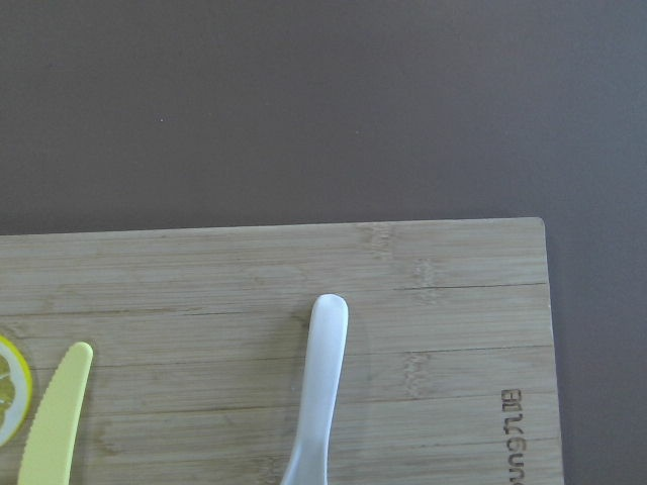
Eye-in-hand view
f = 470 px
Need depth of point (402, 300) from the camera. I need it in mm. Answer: 225 millimetres.
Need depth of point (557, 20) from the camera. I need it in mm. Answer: 262 millimetres.
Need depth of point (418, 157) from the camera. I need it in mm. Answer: 250 millimetres.
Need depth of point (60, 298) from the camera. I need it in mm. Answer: 217 millimetres.
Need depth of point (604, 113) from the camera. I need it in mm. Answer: 259 millimetres.
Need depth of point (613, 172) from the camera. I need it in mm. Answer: 256 millimetres.
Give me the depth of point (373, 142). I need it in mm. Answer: 249 millimetres.
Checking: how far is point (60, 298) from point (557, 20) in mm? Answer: 297 millimetres.
